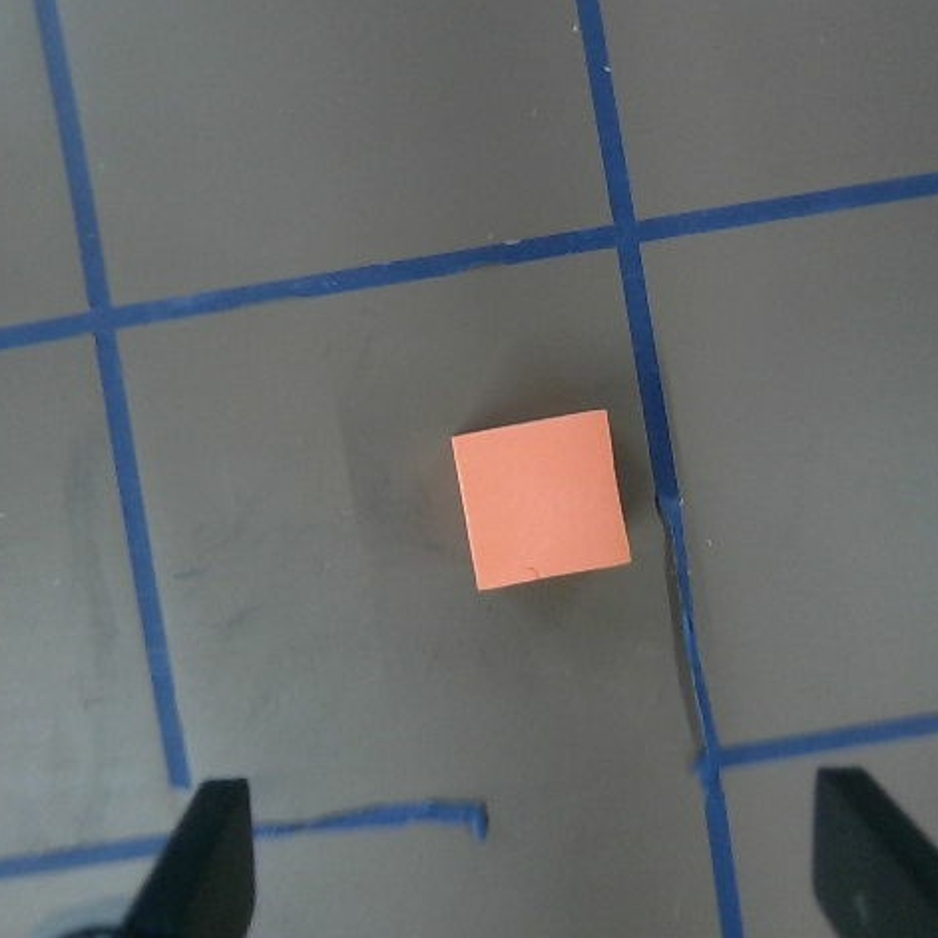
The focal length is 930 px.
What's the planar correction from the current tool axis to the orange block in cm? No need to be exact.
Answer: That's 2 cm to the right and 3 cm up.
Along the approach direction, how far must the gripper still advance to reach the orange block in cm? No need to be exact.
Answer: That'd be 21 cm.
